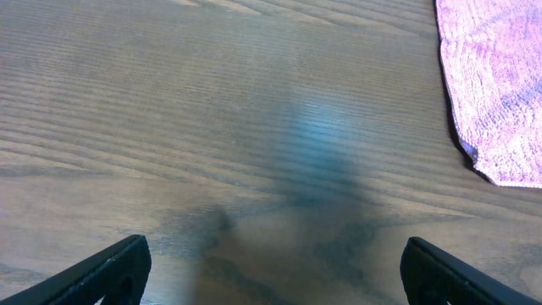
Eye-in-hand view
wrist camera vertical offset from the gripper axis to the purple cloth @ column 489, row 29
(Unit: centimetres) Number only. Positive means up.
+6.3
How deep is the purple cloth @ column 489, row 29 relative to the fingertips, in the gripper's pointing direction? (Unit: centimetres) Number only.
24.5
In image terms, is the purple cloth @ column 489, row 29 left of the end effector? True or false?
false
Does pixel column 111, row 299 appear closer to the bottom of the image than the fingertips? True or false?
true
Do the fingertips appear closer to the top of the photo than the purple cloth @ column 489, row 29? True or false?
false
